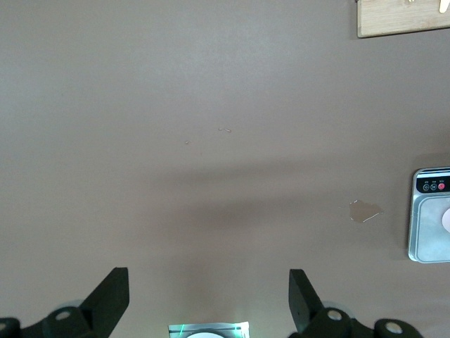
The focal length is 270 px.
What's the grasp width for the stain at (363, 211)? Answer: 5.8 cm.
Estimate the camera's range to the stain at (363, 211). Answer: 57.2 cm.
